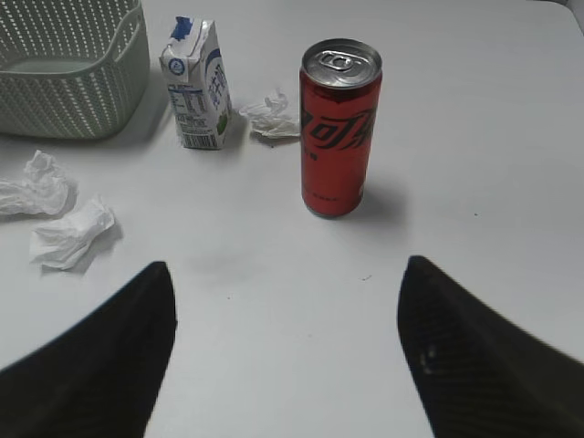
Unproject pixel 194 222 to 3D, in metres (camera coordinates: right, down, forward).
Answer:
(-0.088, 0.018, 0.400)

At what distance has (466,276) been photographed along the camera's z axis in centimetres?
35.9

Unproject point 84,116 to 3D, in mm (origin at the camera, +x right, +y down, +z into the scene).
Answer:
(-195, -80, 420)

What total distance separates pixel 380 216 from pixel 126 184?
0.789 feet

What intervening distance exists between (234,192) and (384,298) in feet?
0.548

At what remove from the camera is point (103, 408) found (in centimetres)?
7.7

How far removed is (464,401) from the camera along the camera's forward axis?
0.280 ft

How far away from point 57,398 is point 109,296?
0.319m

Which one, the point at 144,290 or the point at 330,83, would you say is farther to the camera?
the point at 330,83

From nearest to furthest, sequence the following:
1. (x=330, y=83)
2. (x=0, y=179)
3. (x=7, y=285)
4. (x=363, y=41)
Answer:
1. (x=330, y=83)
2. (x=7, y=285)
3. (x=0, y=179)
4. (x=363, y=41)

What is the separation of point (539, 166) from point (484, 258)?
12.6 cm

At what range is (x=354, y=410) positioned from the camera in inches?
11.82

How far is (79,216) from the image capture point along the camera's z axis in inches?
15.13

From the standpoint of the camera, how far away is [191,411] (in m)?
0.303

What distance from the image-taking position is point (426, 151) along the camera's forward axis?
446 mm

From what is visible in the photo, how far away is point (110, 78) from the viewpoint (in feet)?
1.329

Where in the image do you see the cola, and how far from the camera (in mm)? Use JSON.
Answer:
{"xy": [339, 127], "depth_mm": 313}

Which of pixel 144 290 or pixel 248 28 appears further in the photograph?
pixel 248 28
